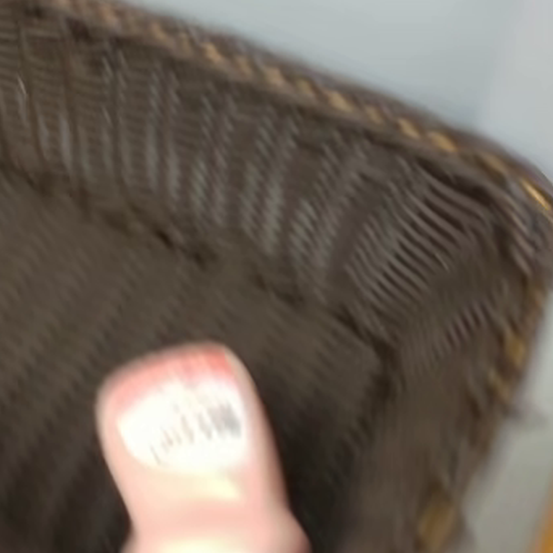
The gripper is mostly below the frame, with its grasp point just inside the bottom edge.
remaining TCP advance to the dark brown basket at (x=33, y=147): 30.6 cm
